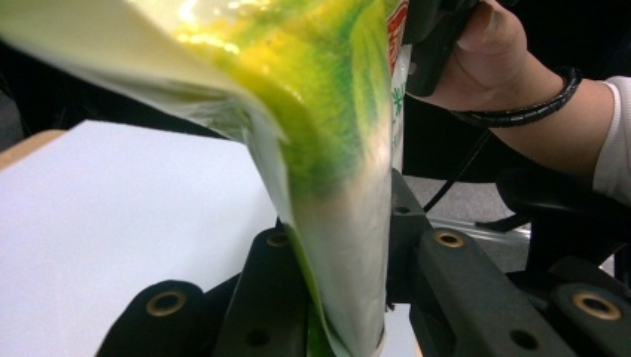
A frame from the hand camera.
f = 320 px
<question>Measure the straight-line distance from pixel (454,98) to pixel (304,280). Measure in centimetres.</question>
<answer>Around 22.9 cm</answer>
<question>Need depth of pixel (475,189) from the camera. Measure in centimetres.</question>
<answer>Around 175.8 cm</answer>
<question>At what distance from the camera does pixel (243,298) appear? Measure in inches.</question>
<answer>Around 2.4 in</answer>
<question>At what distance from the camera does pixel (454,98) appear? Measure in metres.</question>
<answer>Around 0.250 m</answer>
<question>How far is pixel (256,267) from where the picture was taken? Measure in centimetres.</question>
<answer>Around 7.2 cm</answer>
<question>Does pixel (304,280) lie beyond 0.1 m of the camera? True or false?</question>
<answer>False</answer>
